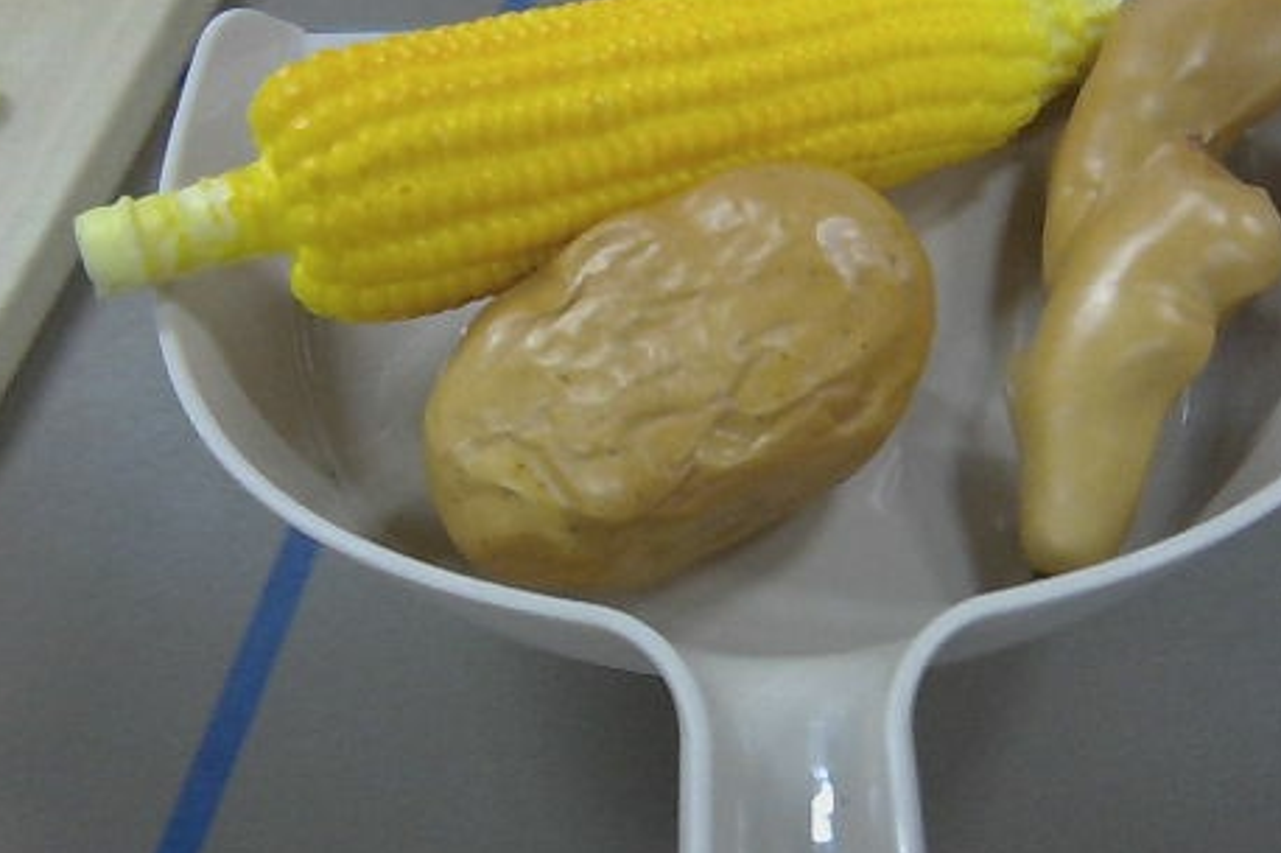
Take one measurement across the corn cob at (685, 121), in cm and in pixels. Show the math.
True size ≈ 17.8 cm
Opposite edges: (77, 239), (1098, 42)
Size in pixels = √((1098 − 77)² + (239 − 42)²) = 1040 px
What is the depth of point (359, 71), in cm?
19.8
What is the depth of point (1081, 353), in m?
0.207
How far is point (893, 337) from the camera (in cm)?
19.6
